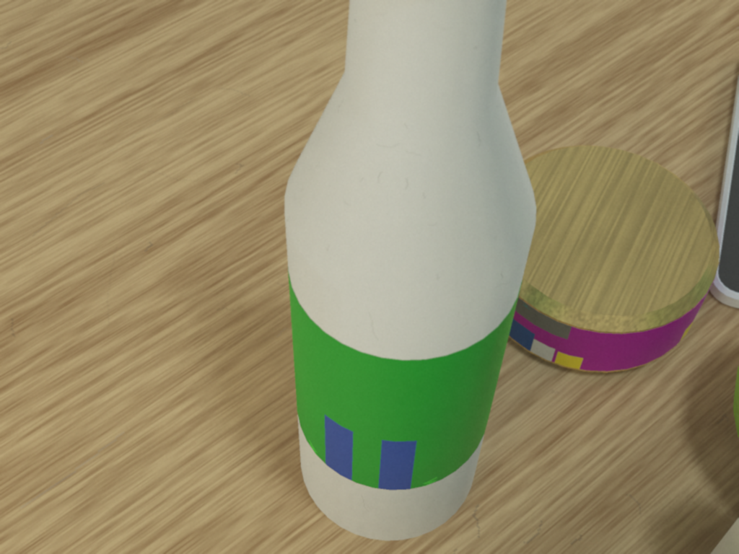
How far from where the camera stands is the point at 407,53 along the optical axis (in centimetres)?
19.8

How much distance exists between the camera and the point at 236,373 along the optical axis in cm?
38.6

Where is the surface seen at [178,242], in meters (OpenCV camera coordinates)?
(-0.075, -0.014, 0.419)

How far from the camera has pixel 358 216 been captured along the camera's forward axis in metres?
0.23

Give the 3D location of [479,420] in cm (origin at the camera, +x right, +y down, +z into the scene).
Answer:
(3.1, 4.1, 30.7)

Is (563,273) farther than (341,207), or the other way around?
(563,273)

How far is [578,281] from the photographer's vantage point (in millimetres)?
370

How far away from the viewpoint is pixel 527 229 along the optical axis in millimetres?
246

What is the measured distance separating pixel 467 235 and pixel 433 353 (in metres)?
0.04

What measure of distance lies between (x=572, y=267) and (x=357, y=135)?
17.2 centimetres

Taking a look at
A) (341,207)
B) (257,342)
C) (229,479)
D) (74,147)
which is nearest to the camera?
(341,207)

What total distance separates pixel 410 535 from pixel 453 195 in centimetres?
16.2

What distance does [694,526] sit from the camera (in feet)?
1.17

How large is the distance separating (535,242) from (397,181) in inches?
6.59

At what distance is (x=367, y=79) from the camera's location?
20.8 centimetres

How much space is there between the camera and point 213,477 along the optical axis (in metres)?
0.36

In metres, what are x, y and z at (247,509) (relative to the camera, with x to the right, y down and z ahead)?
(-0.040, 0.077, 0.356)

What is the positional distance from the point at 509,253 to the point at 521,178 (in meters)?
0.02

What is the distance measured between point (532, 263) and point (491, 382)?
92 mm

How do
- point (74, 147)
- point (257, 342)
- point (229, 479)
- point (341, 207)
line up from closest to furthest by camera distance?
point (341, 207) < point (229, 479) < point (257, 342) < point (74, 147)

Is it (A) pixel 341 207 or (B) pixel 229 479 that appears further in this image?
(B) pixel 229 479

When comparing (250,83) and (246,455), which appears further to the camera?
(250,83)

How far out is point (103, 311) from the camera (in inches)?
15.73
